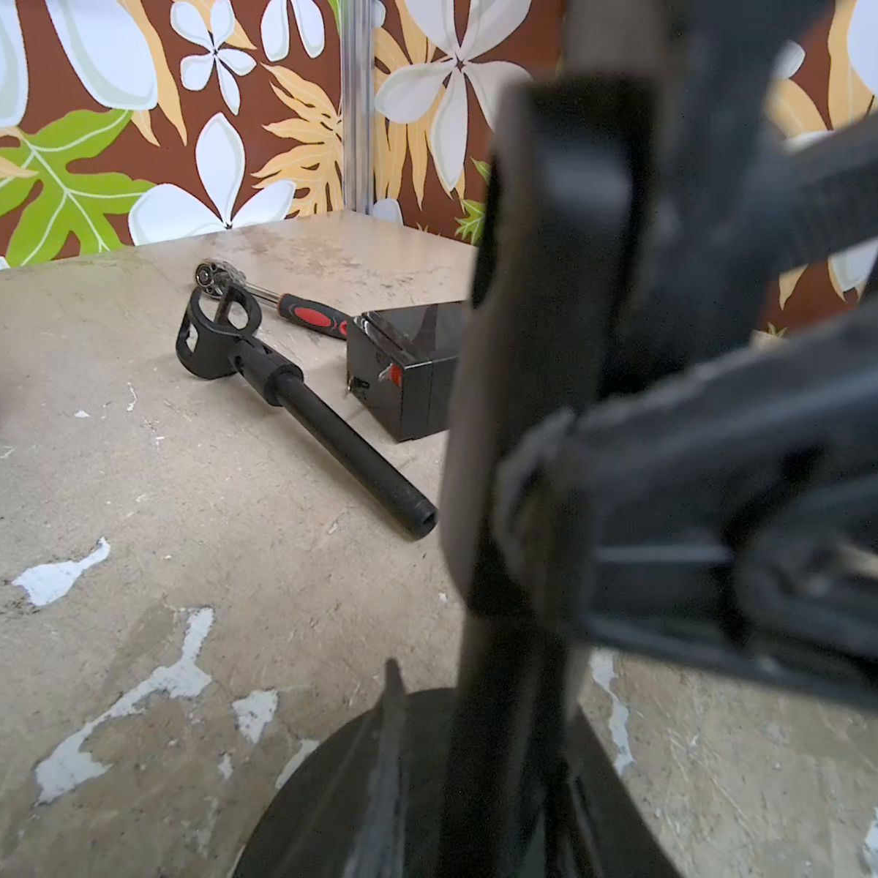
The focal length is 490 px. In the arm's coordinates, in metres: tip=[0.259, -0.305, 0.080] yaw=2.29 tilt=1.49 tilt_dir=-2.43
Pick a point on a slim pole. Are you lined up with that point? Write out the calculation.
Slim pole: at (331, 424)
Spot straight below the gripper: (450, 872)
Gap right in the picture ≈ -0.070 m
Gap up in the picture ≈ 0.157 m
Picture right, in the arm's axes = (cos(yaw), sin(yaw)) = (cos(2.29), sin(2.29)) = (-0.659, 0.752)
Picture up, in the arm's axes = (-sin(yaw), cos(yaw)) = (-0.752, -0.659)
Move = gap right × picture right + gap up × picture up = -0.070 × (-0.659, 0.752) + 0.157 × (-0.752, -0.659) = (-0.072, -0.156) m
Goal = tip + move = (0.259, -0.305) + (-0.072, -0.156) = (0.187, -0.461) m
Length of the move = √((-0.072)² + (-0.156)²) = 0.172 m
Lined up (within 0.02 m)? 0.172 ≥ 0.02, so no
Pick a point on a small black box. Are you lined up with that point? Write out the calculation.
Small black box: at (402, 374)
Spot straight below the gripper: (450, 872)
Gap right in the picture ≈ -0.038 m
Gap up in the picture ≈ 0.181 m
Picture right, in the arm's axes = (cos(yaw), sin(yaw)) = (cos(2.29), sin(2.29)) = (-0.659, 0.752)
Picture up, in the arm's axes = (-sin(yaw), cos(yaw)) = (-0.752, -0.659)
Move = gap right × picture right + gap up × picture up = -0.038 × (-0.659, 0.752) + 0.181 × (-0.752, -0.659) = (-0.111, -0.148) m
Goal = tip + move = (0.259, -0.305) + (-0.111, -0.148) = (0.148, -0.453) m
Length of the move = √((-0.111)² + (-0.148)²) = 0.185 m
Lined up (within 0.02 m)? 0.185 ≥ 0.02, so no
